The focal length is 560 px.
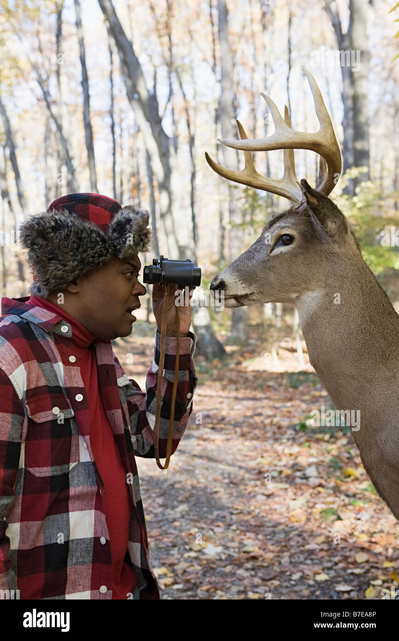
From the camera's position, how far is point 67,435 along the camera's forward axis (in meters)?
2.03

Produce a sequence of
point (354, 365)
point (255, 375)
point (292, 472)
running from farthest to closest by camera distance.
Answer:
point (255, 375) → point (292, 472) → point (354, 365)

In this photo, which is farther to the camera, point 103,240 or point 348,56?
point 348,56

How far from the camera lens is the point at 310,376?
1105 centimetres

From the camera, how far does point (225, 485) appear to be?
6.48 metres

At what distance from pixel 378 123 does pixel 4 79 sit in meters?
33.7

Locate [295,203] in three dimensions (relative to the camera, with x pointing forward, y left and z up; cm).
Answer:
(357, -61, 75)

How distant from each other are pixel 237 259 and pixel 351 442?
15.1 feet

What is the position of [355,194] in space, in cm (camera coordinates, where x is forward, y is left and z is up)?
(1132, -317, 255)

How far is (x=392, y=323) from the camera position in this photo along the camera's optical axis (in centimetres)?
284

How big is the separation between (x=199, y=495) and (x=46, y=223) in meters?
4.68

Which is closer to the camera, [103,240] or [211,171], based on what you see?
[103,240]

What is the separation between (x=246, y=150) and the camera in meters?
3.12

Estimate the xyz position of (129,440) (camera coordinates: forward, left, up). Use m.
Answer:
(2.40, 0.30, -0.51)

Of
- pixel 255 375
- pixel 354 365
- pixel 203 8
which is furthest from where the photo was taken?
pixel 203 8

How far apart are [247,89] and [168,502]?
27.8 meters

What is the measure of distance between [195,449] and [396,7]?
6147 mm

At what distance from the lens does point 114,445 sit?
2.32 m

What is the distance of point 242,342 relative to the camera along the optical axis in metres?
15.6

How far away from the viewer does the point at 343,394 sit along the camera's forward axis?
2738mm

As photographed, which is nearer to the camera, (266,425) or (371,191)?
(266,425)

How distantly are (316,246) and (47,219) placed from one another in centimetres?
144

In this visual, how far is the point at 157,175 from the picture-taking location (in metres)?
13.2
